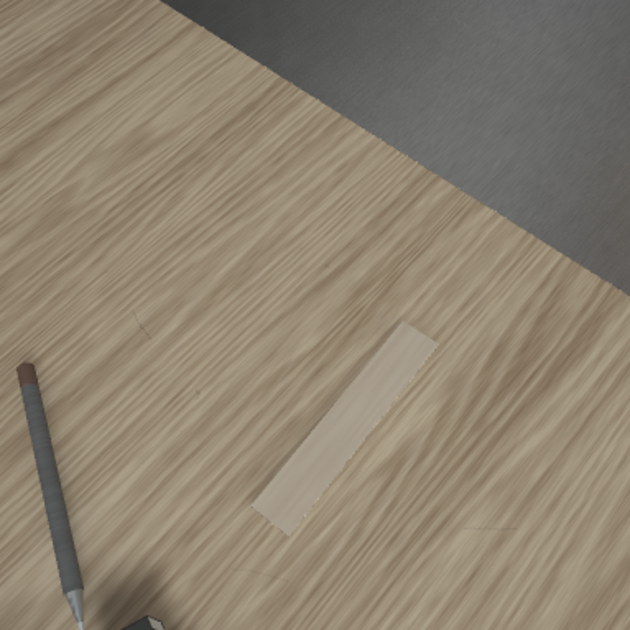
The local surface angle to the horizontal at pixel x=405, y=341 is 0°.
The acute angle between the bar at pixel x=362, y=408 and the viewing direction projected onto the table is 38°.
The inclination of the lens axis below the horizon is 61°.
